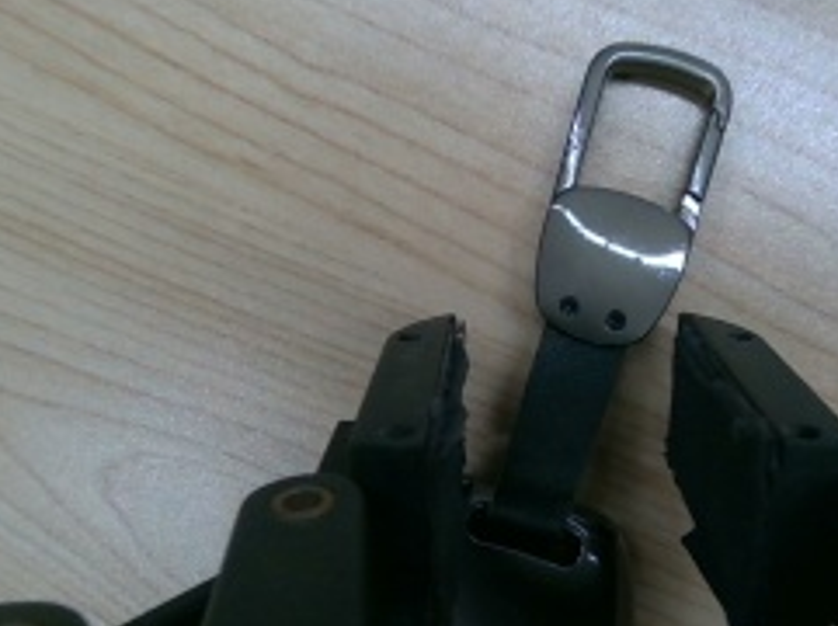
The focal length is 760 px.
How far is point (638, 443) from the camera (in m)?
0.118
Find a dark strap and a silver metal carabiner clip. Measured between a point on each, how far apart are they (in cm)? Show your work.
Dark strap: pixel (578, 366), depth ≈ 9.5 cm
Silver metal carabiner clip: pixel (613, 238), depth ≈ 10.5 cm
Difference across the image ≈ 1.8 cm
Depth difference = 10.5 - 9.5 = 1.0 cm
Distance = √(difference across the image² + depth difference²) = √(1.8² + 1.0²) = 2.1 cm
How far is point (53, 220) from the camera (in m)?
0.129
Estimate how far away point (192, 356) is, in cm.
12.7
